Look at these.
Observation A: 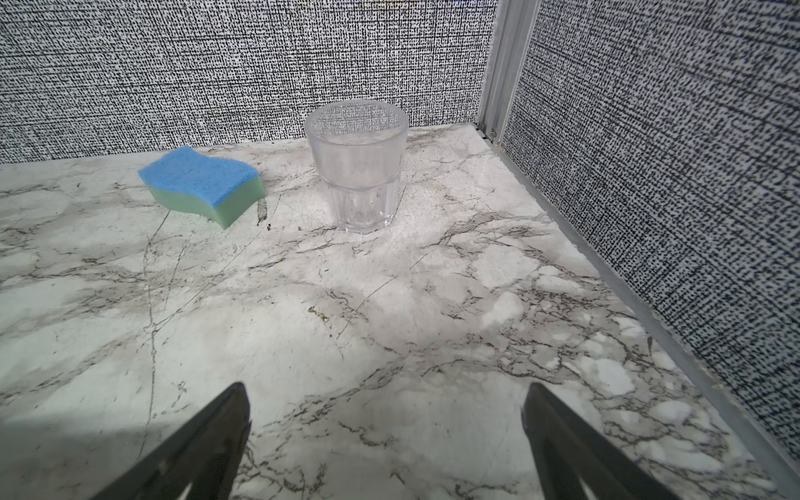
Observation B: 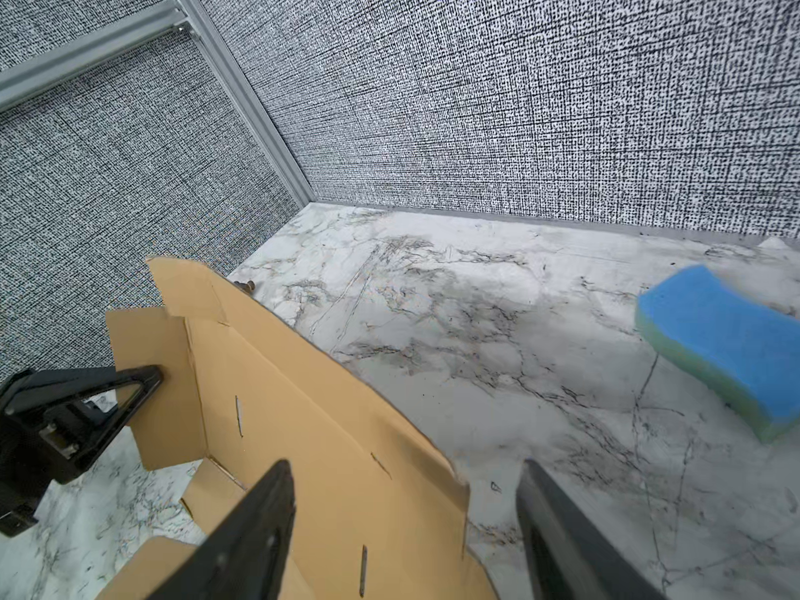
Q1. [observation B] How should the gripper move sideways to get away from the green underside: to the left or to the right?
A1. Left.

